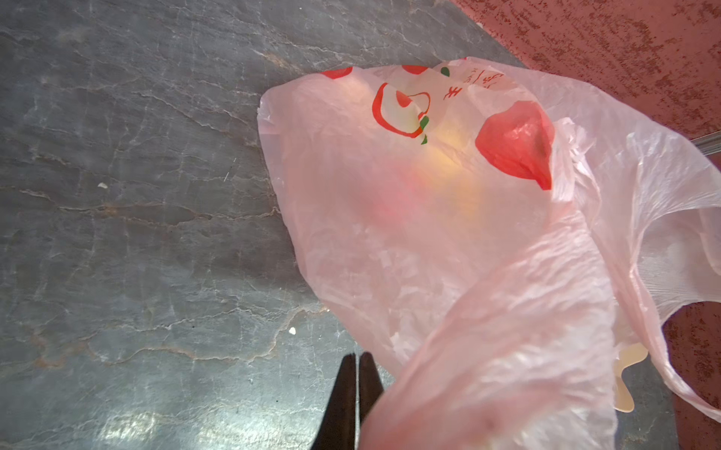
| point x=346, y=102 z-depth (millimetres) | 192 |
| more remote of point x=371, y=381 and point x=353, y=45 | point x=353, y=45 |
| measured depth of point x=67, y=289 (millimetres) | 181 |
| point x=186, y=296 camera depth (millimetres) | 209 |
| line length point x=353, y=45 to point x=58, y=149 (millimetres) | 318 |
